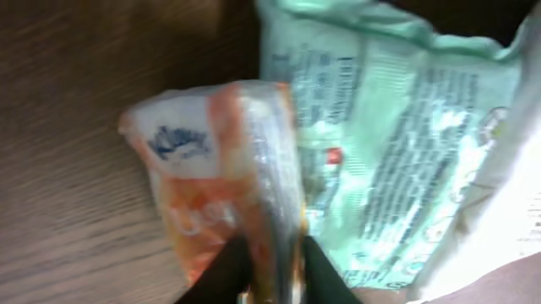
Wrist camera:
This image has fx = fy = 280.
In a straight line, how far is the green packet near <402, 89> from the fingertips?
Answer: That's about 6.9 centimetres.
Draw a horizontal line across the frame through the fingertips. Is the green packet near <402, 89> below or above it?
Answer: In the frame, the green packet near <402, 89> is above the fingertips.
